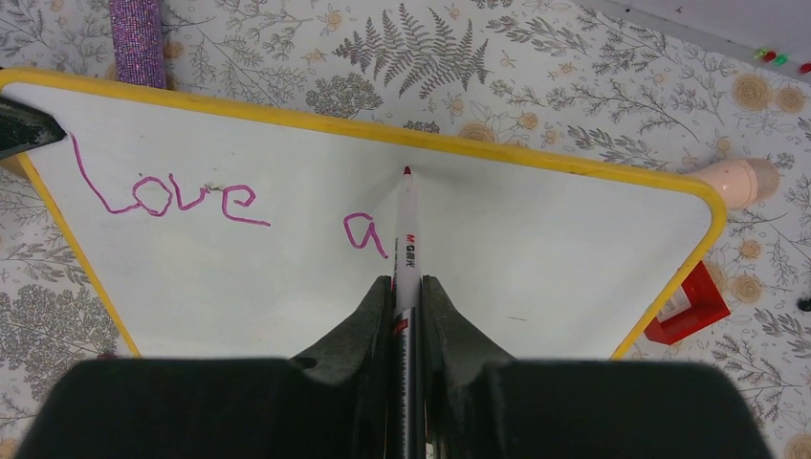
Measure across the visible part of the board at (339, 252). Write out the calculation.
Real size: about 34.8 cm
Edge pixels: (48, 206), (661, 304)
Size in pixels = sqrt((661 - 48)^2 + (304 - 206)^2) = 621 px
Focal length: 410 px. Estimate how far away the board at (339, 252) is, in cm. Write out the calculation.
Depth = focal length * real size / size in pixels = 410 * 34.8 / 621 = 23.0 cm
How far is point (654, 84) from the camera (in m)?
0.421
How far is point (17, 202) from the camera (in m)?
0.397
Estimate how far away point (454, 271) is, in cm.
22.6
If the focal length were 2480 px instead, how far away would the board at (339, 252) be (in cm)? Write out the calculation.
Depth = focal length * real size / size in pixels = 2480 * 34.8 / 621 = 139.0 cm
